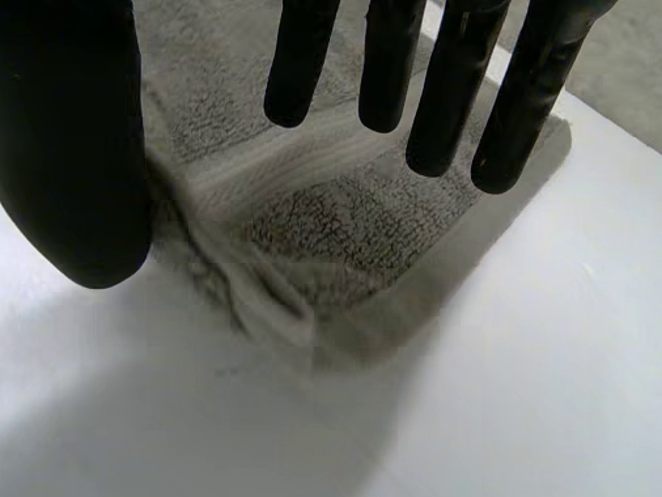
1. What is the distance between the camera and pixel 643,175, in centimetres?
50.4
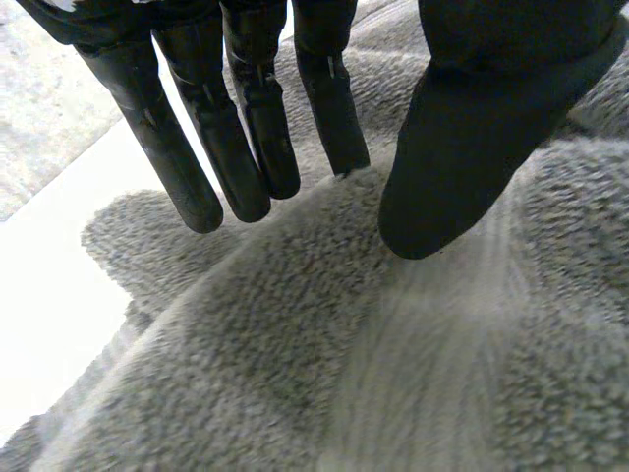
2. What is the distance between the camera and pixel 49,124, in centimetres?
52.7
